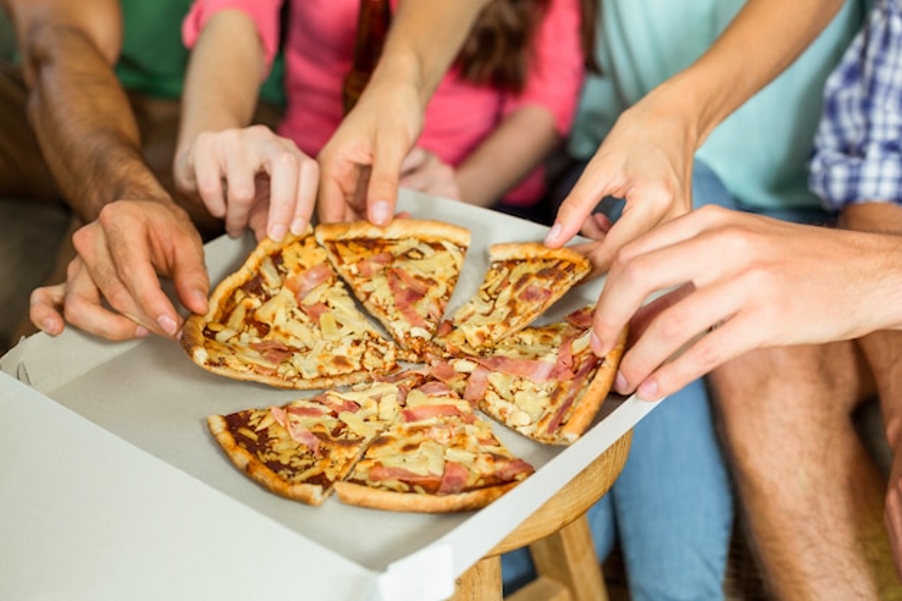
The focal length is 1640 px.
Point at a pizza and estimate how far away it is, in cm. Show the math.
Pixel: (368, 384)
Edges: (195, 362), (618, 362)
Apparent size = 618 − 195 = 423 px
Real size ≈ 28.0 cm
Depth = focal length × real size ÷ apparent size = 1640 × 28.0 ÷ 423 = 108.6 cm
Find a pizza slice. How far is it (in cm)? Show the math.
Pixel: (288, 323)
Edges: (190, 317), (398, 349)
Apparent size = √((398 − 190)² + (349 − 317)²) = 210 px
Real size ≈ 14.5 cm
Depth = focal length × real size ÷ apparent size = 1640 × 14.5 ÷ 210 = 113.2 cm
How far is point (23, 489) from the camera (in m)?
0.917
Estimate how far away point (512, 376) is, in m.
1.076
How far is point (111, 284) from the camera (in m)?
1.087
